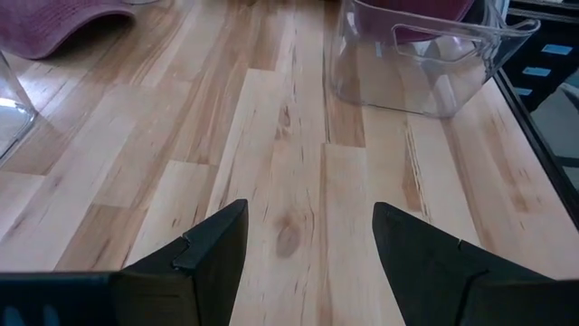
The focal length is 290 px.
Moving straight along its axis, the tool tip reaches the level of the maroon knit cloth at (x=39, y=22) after 23.2 centimeters.
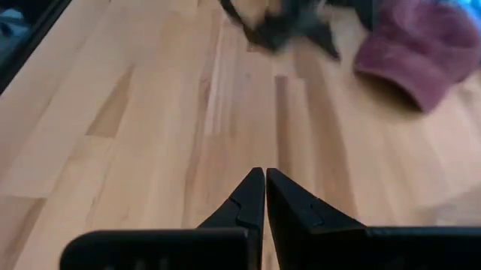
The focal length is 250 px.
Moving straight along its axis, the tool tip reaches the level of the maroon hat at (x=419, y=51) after 28.9 centimeters.
